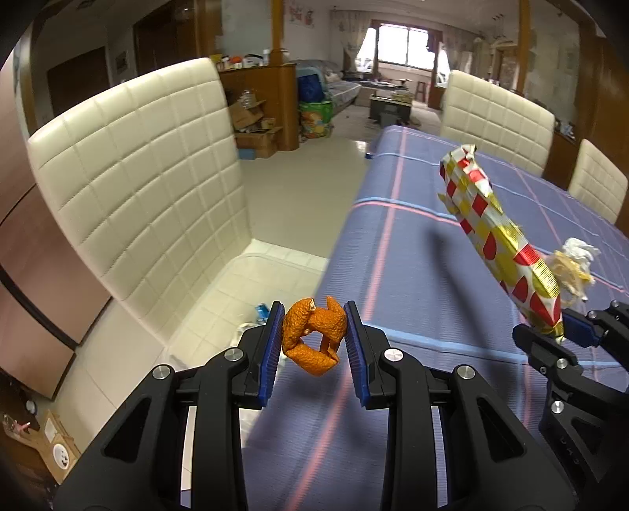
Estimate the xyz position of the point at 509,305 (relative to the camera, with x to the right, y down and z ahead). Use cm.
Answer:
(19.0, 5.1, 17.5)

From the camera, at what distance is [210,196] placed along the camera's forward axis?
1.528 ft

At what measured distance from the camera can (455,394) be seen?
5.7 centimetres

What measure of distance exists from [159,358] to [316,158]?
194.2 cm

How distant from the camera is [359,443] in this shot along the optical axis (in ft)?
0.37

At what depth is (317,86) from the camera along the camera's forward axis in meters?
2.19

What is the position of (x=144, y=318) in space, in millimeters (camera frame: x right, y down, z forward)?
(-318, 124, 363)

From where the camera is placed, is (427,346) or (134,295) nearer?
(427,346)

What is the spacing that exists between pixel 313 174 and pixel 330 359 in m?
1.89

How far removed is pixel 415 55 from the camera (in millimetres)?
3714

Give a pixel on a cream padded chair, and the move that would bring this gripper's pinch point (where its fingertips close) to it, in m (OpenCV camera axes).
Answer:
[149, 185], offset (-0.271, -0.147, 0.194)

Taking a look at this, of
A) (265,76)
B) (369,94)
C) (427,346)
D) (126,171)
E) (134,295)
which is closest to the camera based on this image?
(427,346)

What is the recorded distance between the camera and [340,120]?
9.823ft

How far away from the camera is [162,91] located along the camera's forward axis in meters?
0.28

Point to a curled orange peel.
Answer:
[313, 338]

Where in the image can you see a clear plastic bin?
(252,283)

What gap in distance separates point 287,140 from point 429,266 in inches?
87.82

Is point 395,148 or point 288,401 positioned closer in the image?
point 288,401

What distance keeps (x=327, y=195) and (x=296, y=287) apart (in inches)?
47.45

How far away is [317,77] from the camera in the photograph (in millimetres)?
2148
